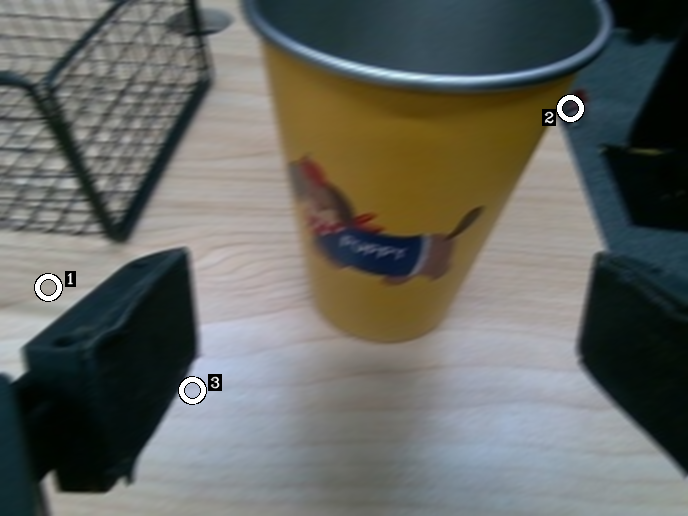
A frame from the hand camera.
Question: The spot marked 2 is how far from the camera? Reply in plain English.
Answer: In this image, the depth of the spot marked 2 is roughly 1377 mm.

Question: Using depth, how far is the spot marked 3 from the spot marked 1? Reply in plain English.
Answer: The distance from the spot marked 3 to the spot marked 1 is 80 mm.

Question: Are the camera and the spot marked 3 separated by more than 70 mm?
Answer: yes

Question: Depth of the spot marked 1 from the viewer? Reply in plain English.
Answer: The spot marked 1 has a depth from the camera of 189 mm.

